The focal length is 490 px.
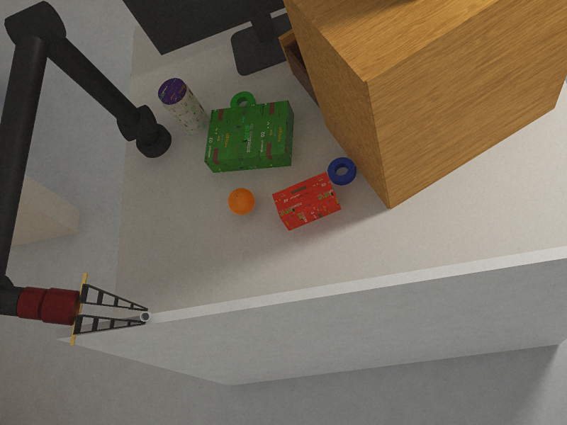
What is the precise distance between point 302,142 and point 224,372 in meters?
0.784

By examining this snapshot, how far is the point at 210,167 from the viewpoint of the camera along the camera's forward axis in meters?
1.227

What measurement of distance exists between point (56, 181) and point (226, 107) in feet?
4.987

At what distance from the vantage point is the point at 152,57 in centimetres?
149.7

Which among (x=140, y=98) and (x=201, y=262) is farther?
(x=140, y=98)

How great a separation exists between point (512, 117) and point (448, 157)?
0.156 metres

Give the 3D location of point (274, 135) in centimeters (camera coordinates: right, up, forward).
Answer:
(-2.1, 18.6, 117.4)

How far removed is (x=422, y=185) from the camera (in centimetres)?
106.0

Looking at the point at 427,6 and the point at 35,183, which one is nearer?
the point at 427,6

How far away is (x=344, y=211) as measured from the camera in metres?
1.108

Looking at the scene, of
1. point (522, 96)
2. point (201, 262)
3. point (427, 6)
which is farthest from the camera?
point (201, 262)

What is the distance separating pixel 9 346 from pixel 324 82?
6.393 feet

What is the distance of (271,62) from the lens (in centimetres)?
134.2

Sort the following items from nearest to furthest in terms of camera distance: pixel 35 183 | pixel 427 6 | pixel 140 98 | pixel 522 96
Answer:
pixel 427 6
pixel 522 96
pixel 140 98
pixel 35 183

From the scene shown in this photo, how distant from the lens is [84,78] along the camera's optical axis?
3.387 feet

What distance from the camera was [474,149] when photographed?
41.09 inches

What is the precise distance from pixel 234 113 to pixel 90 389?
1.360m

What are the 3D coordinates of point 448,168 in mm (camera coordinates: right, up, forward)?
(357, 96, 1053)

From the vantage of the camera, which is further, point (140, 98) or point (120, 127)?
point (140, 98)

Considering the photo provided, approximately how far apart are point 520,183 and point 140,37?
3.929 ft

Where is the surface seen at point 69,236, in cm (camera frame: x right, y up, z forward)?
(-101.0, -11.6, 230.1)

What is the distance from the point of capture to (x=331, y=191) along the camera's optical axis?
1053 millimetres

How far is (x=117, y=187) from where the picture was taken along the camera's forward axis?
2.347 metres
